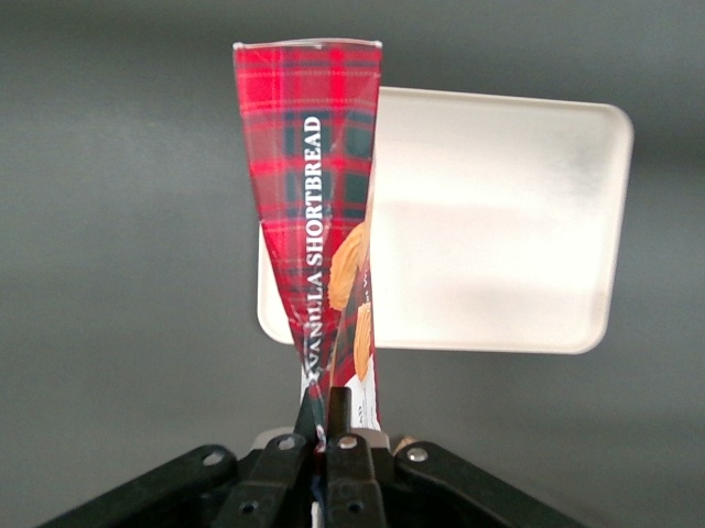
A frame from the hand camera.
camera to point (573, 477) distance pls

Approx. 50.5cm

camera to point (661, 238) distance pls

Approx. 46.8cm

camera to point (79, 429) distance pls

Approx. 46.8cm

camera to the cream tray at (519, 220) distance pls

Approx. 45.7cm

